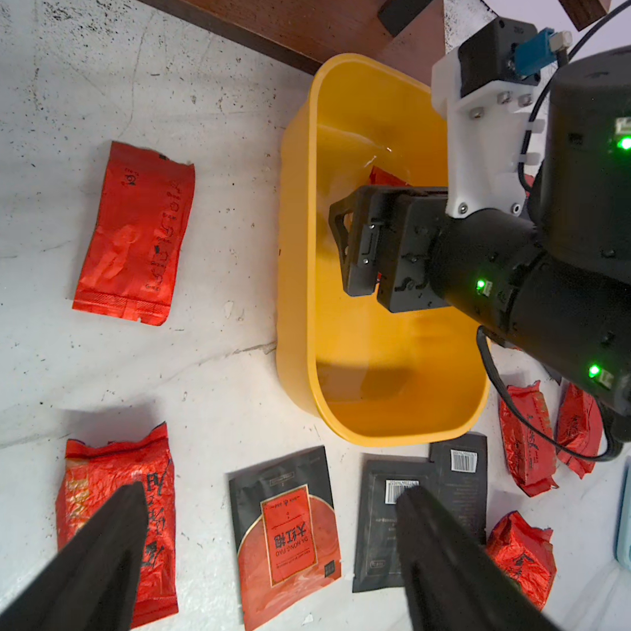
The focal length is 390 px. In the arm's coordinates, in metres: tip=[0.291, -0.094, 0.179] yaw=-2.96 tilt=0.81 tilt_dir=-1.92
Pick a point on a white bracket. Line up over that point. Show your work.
White bracket: at (486, 118)
Going straight down, the gripper lands at: (158, 434)
Gap right in the image ≈ 0.139 m
Gap up in the image ≈ 0.157 m
Image right, in the arm's axes = (cos(yaw), sin(yaw)) = (cos(-2.96), sin(-2.96)) = (-0.984, -0.181)
Image up, in the arm's axes = (-sin(yaw), cos(yaw)) = (0.181, -0.984)
Move = gap right * image right + gap up * image up = 0.139 * (-0.984, -0.181) + 0.157 * (0.181, -0.984) = (-0.108, -0.180) m
New position = tip + move = (0.291, -0.094) + (-0.108, -0.180) = (0.183, -0.274) m
Length of the move = sqrt((-0.108)^2 + (-0.180)^2) = 0.210 m
Already lined up (within 0.02 m)? 0.210 >= 0.02, so no
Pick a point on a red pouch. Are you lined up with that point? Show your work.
Red pouch: at (128, 273)
Going straight down, the gripper lands at: (158, 434)
Gap right in the image ≈ -0.022 m
Gap up in the image ≈ 0.086 m
Image right, in the arm's axes = (cos(yaw), sin(yaw)) = (cos(-2.96), sin(-2.96)) = (-0.984, -0.181)
Image up, in the arm's axes = (-sin(yaw), cos(yaw)) = (0.181, -0.984)
Move = gap right * image right + gap up * image up = -0.022 * (-0.984, -0.181) + 0.086 * (0.181, -0.984) = (0.037, -0.081) m
New position = tip + move = (0.291, -0.094) + (0.037, -0.081) = (0.328, -0.175) m
Length of the move = sqrt(0.037^2 + (-0.081)^2) = 0.089 m
Lined up (within 0.02 m)? 0.089 >= 0.02, so no
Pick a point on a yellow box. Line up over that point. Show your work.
Yellow box: at (387, 373)
Going straight down, the gripper lands at: (158, 434)
Gap right in the image ≈ 0.188 m
Gap up in the image ≈ 0.032 m
Image right, in the arm's axes = (cos(yaw), sin(yaw)) = (cos(-2.96), sin(-2.96)) = (-0.984, -0.181)
Image up, in the arm's axes = (-sin(yaw), cos(yaw)) = (0.181, -0.984)
Move = gap right * image right + gap up * image up = 0.188 * (-0.984, -0.181) + 0.032 * (0.181, -0.984) = (-0.179, -0.066) m
New position = tip + move = (0.291, -0.094) + (-0.179, -0.066) = (0.112, -0.160) m
Length of the move = sqrt((-0.179)^2 + (-0.066)^2) = 0.191 m
Already lined up (within 0.02 m)? 0.191 >= 0.02, so no
